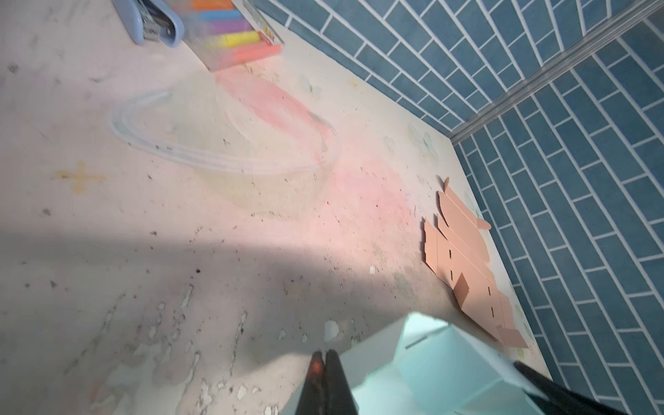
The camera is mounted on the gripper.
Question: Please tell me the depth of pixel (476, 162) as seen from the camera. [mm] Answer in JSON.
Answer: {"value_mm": 774}

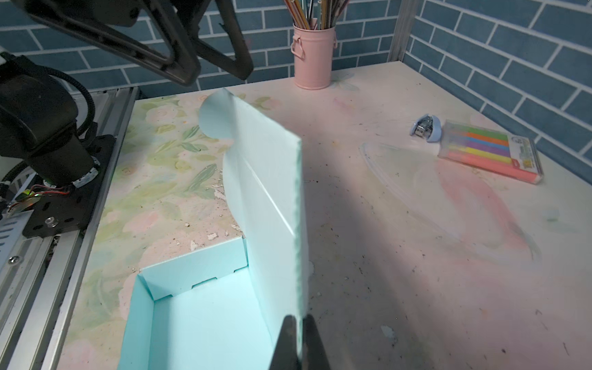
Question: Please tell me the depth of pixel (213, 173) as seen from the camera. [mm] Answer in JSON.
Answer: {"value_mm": 376}

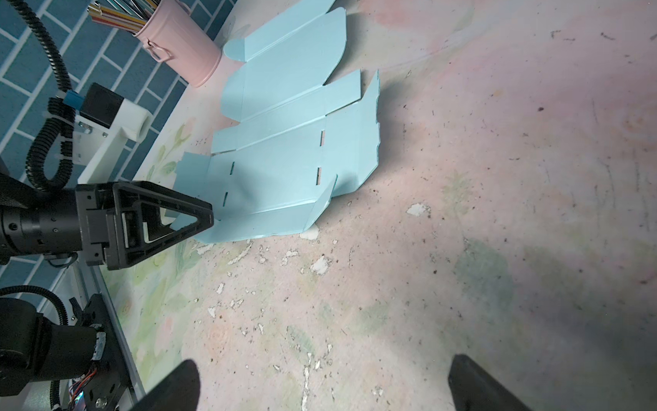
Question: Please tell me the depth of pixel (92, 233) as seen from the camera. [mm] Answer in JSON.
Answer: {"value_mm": 206}

